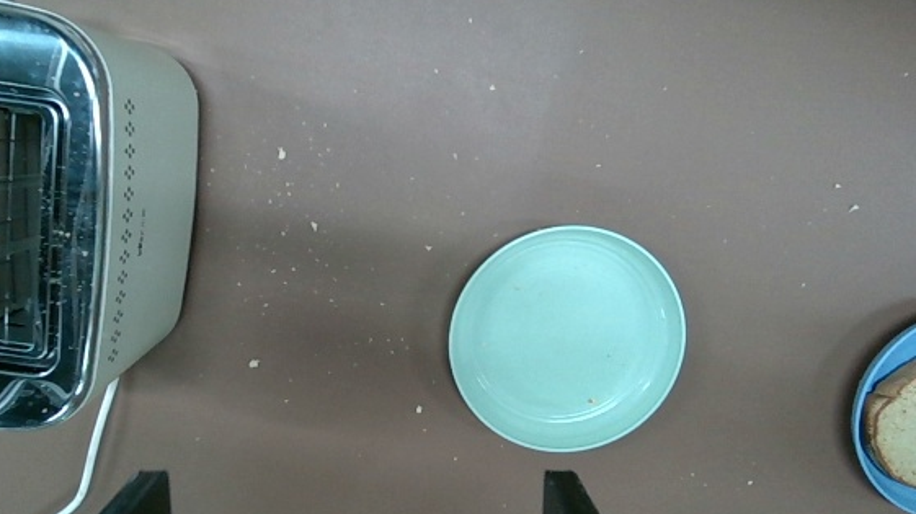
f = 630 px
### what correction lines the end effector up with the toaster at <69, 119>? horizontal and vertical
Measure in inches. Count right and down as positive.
-6.7, -4.5

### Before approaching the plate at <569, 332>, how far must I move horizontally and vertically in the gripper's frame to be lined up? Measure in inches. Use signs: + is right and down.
6.2, 1.8

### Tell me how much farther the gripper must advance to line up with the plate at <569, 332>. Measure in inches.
15.0

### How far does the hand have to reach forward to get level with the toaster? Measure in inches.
7.4

